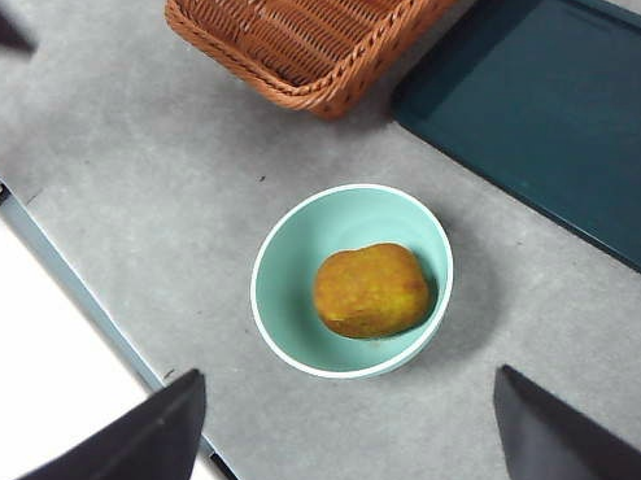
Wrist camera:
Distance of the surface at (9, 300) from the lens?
Approximately 476 mm.
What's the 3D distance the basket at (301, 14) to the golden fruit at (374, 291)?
Approximately 282 mm.
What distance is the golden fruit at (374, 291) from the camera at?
Approximately 339 mm.
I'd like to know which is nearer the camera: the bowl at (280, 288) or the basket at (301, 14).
The bowl.
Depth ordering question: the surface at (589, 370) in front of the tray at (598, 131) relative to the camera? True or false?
True.
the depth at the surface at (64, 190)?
Approximately 512 mm.
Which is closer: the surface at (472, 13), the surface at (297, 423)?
The surface at (297, 423).
